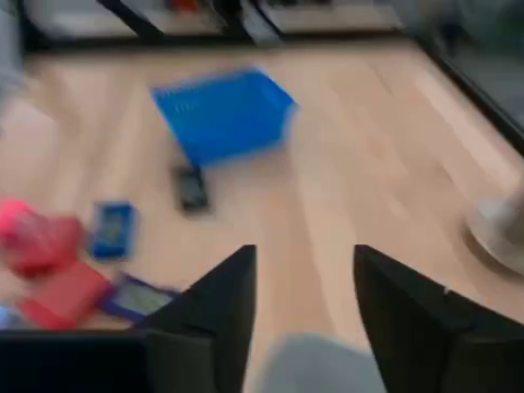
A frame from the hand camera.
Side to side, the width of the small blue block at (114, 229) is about 38 mm.
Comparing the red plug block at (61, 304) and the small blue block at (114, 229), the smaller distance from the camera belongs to the red plug block.
